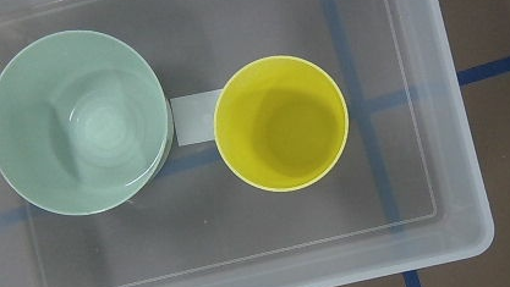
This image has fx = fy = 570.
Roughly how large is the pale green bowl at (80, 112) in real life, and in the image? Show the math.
Actual span ≈ 11.8 cm
Edges: (12, 187), (141, 58)
Span in the image = √((141 − 12)² + (187 − 58)²) = 182 px
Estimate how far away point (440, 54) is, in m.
0.304
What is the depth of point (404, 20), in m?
0.390
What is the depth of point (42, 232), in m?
0.414
